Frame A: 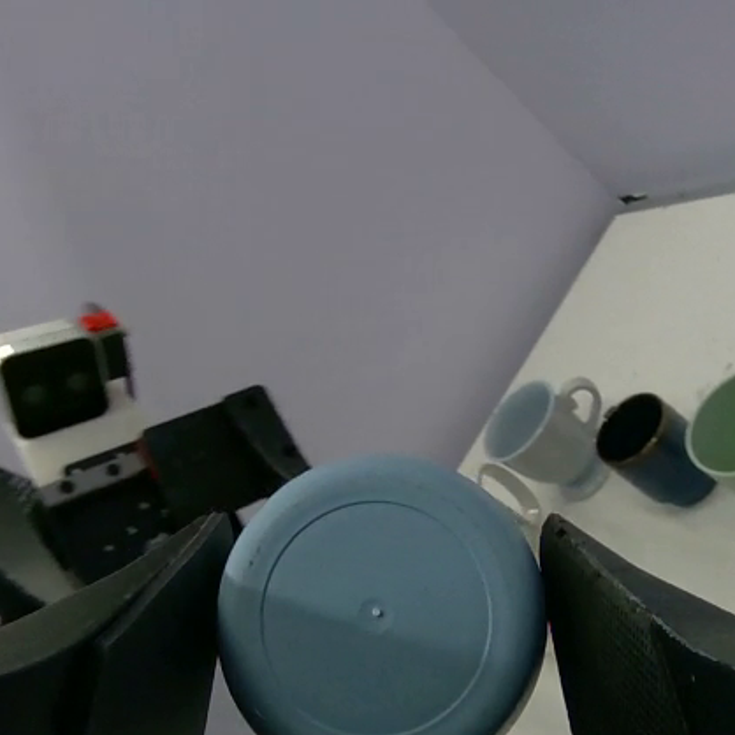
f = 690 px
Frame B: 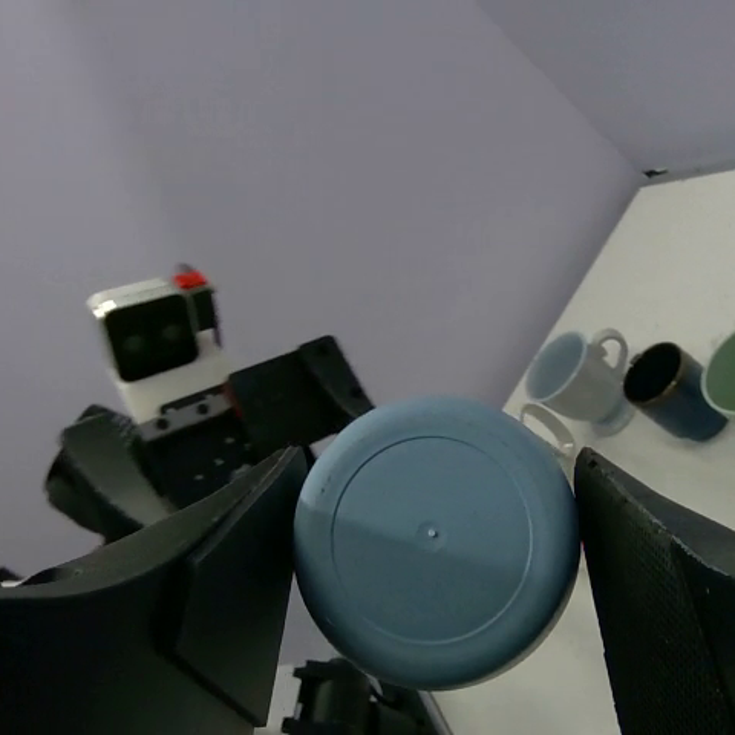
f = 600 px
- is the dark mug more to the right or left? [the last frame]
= right
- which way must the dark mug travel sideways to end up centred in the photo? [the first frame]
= left
